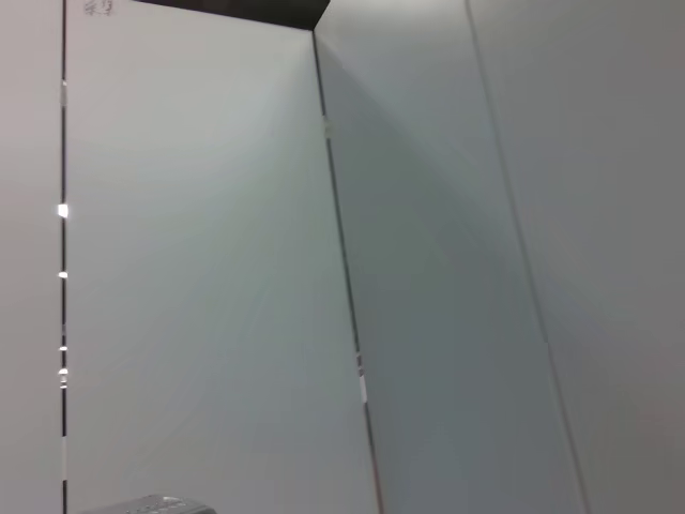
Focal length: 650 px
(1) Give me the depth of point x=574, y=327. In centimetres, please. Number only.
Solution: 58.1
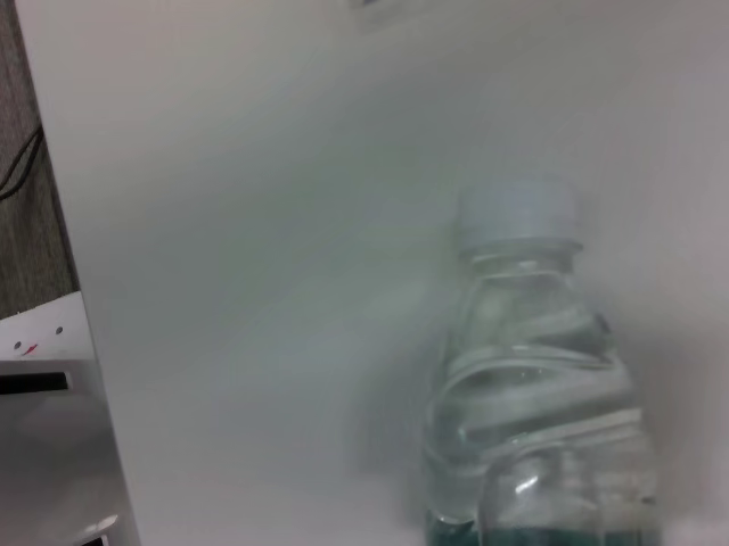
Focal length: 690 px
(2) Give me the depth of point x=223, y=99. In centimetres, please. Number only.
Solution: 24.5
